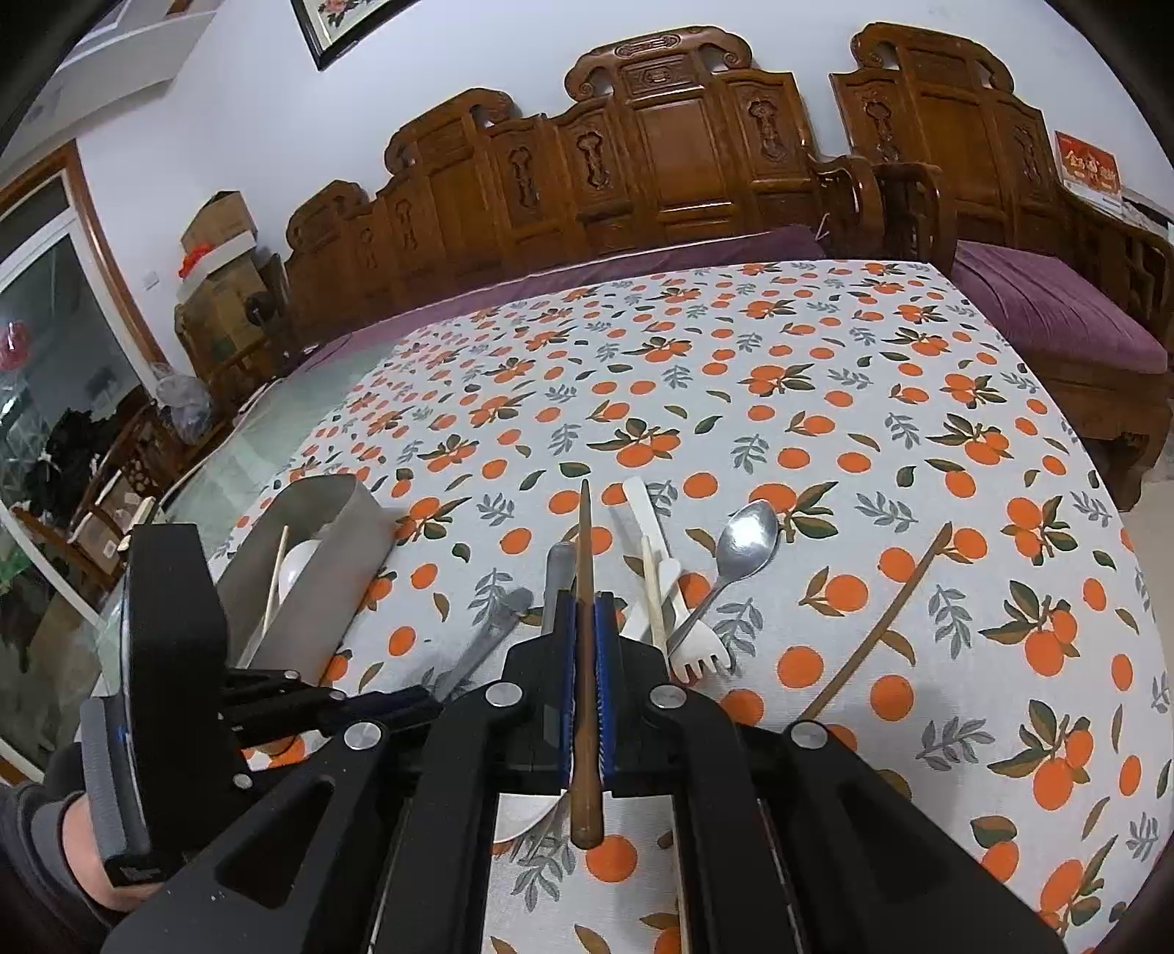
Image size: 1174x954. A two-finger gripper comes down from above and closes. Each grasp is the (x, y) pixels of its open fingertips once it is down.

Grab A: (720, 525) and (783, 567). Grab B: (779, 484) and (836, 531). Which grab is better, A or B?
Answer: A

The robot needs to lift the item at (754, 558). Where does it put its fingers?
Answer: [[723, 520], [779, 575]]

